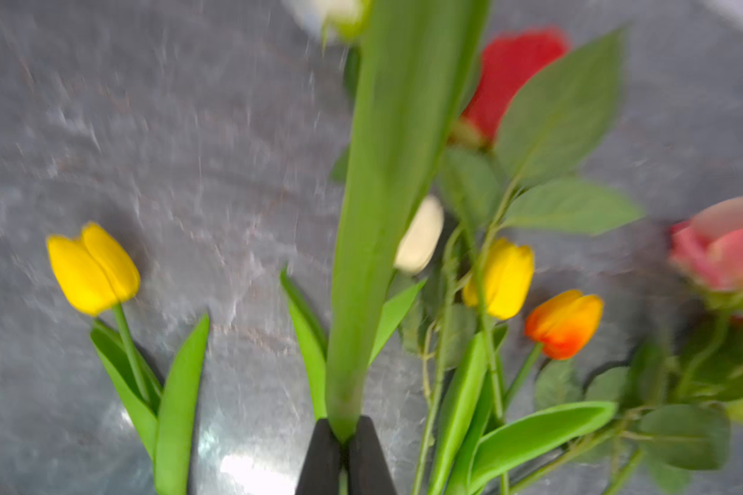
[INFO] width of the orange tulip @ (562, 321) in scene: 4.1 centimetres
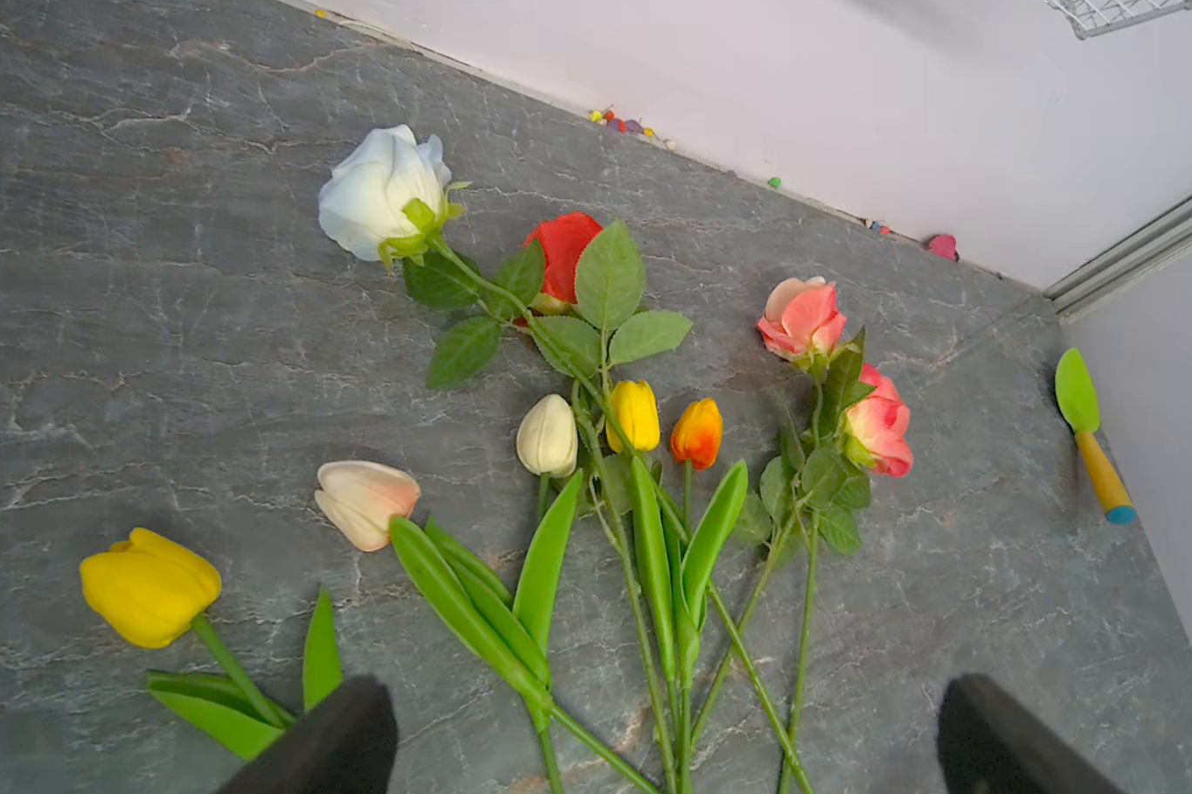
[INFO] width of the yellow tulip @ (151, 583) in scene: 4.2 centimetres
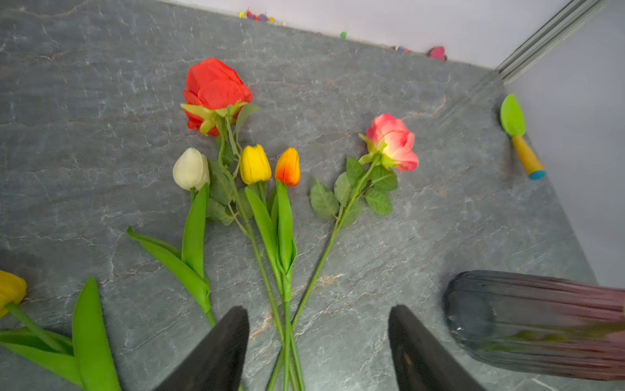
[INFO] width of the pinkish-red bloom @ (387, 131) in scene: 4.7 centimetres
